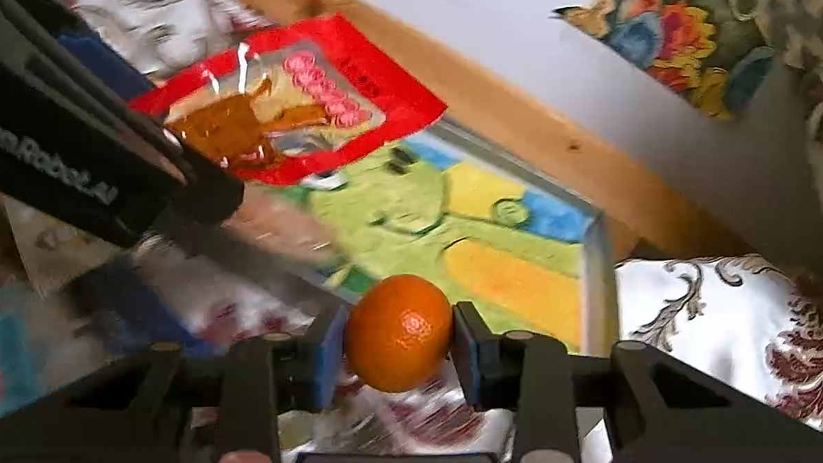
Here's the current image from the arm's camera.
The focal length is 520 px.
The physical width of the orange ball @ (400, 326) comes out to 28 millimeters.
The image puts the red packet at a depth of 191 millimeters.
